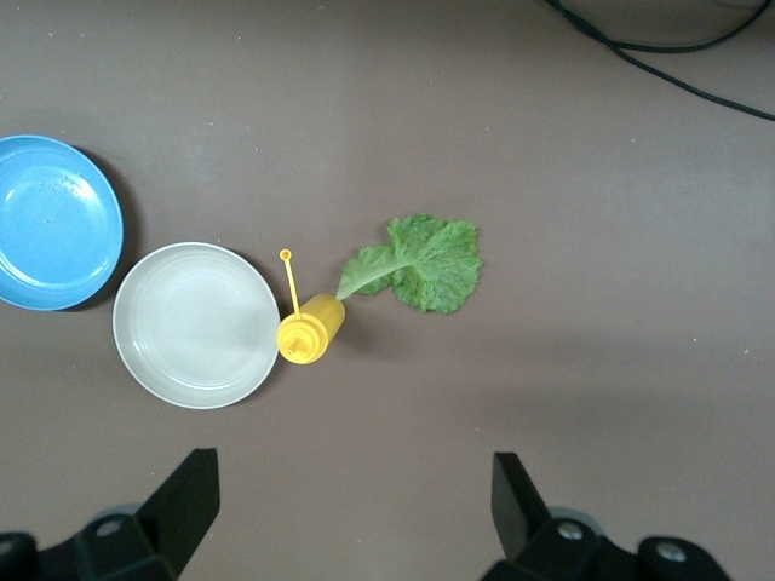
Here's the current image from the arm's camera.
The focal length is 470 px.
Should a hand pushing the lettuce leaf at <431, 263> toward the gripper rest on its left side, camera's view?
A) no B) yes
A) no
If the robot finishes with the lettuce leaf at <431, 263> and moves on to the yellow bottle at <305, 332>, is its sideways motion in the image to the right or left?
A) left B) right
A) left
